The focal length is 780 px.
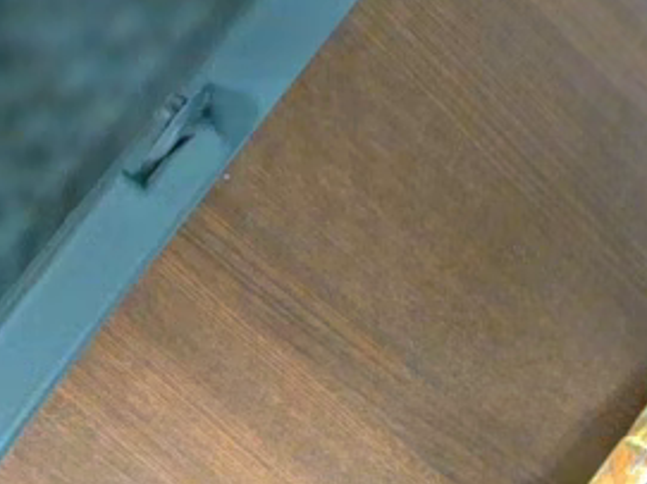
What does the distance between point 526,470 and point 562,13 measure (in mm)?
296

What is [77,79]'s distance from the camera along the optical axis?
1.290ft

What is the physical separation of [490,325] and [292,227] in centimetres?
13.8

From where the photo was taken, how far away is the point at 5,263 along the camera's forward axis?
370 millimetres

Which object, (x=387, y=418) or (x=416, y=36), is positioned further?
(x=416, y=36)

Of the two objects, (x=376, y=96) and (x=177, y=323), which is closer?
(x=177, y=323)

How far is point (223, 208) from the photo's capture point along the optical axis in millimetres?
440

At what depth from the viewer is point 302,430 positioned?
44.0 cm

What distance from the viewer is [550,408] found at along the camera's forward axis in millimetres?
491

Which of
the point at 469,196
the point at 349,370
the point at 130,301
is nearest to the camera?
the point at 130,301

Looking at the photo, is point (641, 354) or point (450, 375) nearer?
point (450, 375)

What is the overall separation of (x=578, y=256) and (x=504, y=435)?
0.407 ft

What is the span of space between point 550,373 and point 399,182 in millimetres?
152

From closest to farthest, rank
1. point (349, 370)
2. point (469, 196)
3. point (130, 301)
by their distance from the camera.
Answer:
point (130, 301), point (349, 370), point (469, 196)

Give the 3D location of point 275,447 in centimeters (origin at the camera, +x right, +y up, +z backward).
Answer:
(-2.8, -11.6, -43.4)

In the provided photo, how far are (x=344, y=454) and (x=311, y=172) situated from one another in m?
0.164

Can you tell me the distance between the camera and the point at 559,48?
1.717 feet

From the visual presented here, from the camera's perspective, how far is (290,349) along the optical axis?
0.443m

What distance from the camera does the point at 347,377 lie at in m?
0.452

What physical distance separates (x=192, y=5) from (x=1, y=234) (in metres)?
0.159

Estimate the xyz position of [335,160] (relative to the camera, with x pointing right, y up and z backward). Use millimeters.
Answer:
(6, 48, -465)

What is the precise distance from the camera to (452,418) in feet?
1.542

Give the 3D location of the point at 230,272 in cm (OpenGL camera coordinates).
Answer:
(-5.4, -1.8, -43.7)
